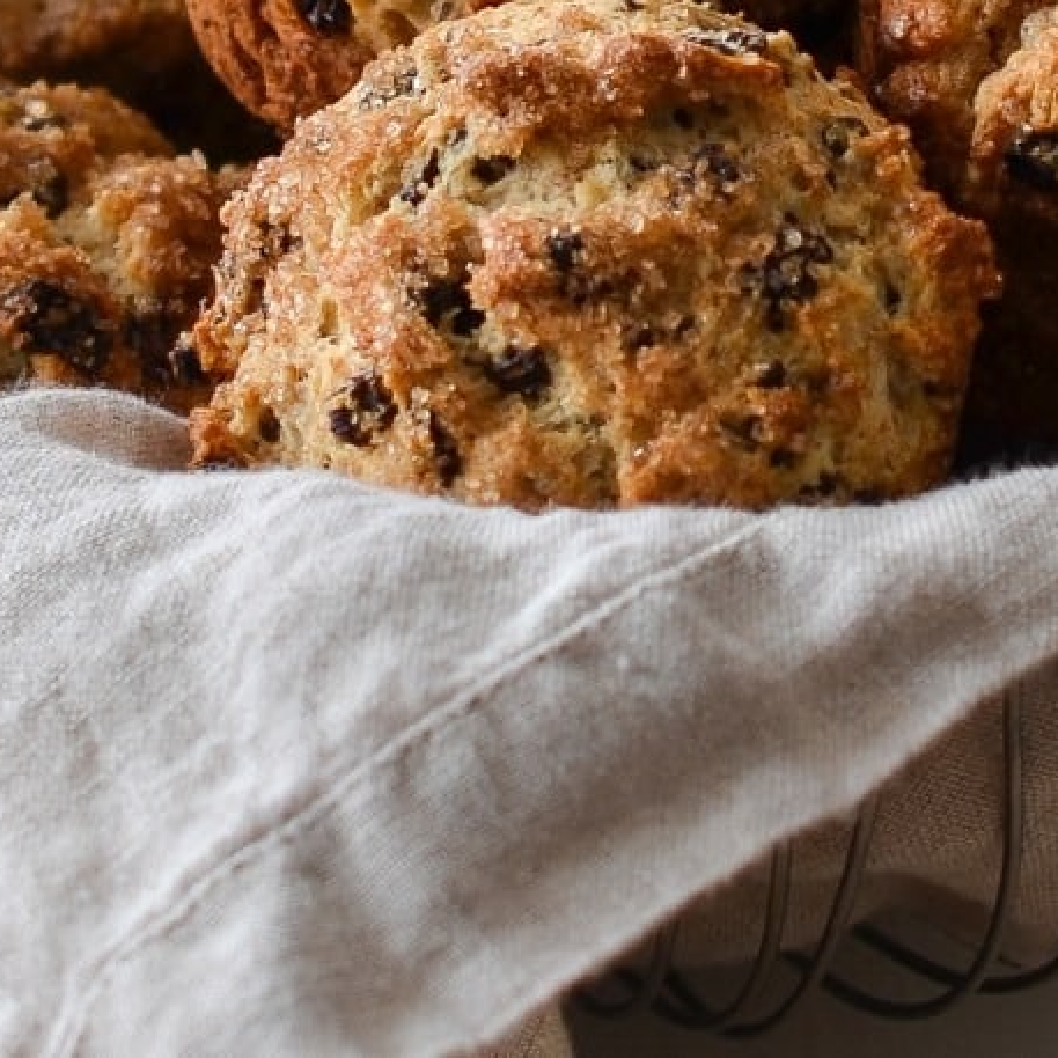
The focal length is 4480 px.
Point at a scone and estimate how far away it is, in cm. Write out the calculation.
Position in the image: (598, 272)
Endpoints: (223, 272), (987, 272)
Span in pixels = 987 - 223 = 764 px
Actual span ≈ 6.9 cm
Distance from the camera = focal length · actual span / span in pixels = 4480 · 6.9 / 764 = 40.5 cm
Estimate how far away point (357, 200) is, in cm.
41.1
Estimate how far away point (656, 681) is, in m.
0.383
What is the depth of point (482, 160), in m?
0.408
